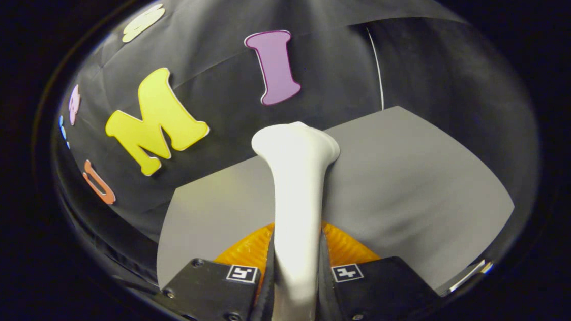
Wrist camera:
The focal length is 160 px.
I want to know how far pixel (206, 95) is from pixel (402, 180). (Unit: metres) Close to 0.523 m.
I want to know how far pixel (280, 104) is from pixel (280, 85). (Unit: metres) Close to 0.075 m.
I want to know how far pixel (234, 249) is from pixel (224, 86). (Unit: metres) Close to 0.485 m.
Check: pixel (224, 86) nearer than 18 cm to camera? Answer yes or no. no
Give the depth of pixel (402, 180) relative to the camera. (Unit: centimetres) Approximately 13.1 cm.
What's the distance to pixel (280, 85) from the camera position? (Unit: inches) 18.3 in.
